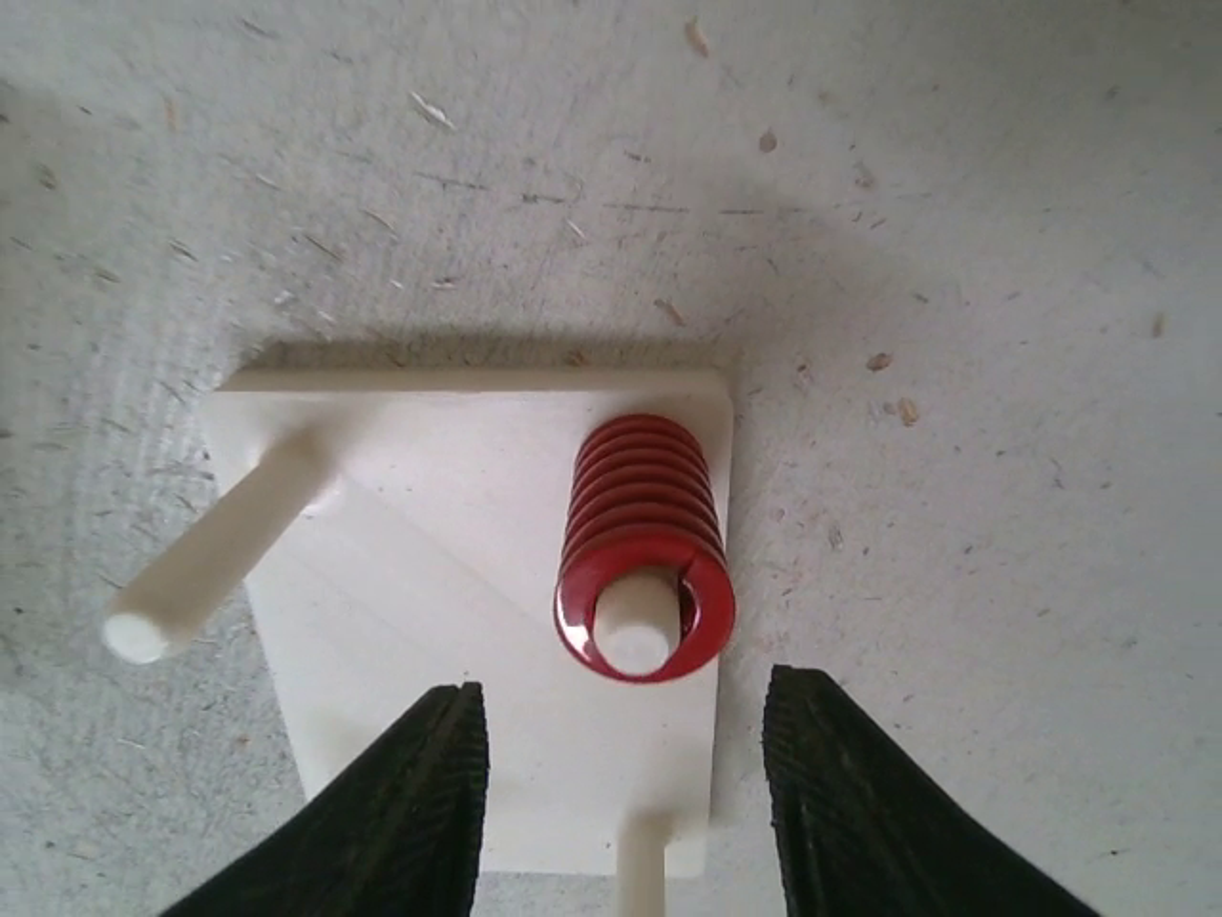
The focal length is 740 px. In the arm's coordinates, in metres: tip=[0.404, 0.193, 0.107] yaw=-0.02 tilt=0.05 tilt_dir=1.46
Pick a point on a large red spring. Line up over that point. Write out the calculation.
Large red spring: pixel (642, 511)
Spot straight below the gripper: (613, 621)
Gap right in the image ~ 0.005 m
Gap up in the image ~ 0.010 m
Image right, in the arm's axes = (cos(yaw), sin(yaw)) = (cos(-0.02), sin(-0.02)) = (1.000, -0.020)
Image up, in the arm's axes = (-sin(yaw), cos(yaw)) = (0.020, 1.000)
Move = gap right * image right + gap up * image up = 0.005 * (1.000, -0.020) + 0.010 * (0.020, 1.000) = (0.005, 0.010) m
Goal = tip + move = (0.404, 0.193) + (0.005, 0.010) = (0.409, 0.203) m
Distance to move = sqrt(0.005**2 + 0.010**2) = 0.011 m
Lined up to begin with (within 0.02 m)? 0.011 < 0.02, so yes
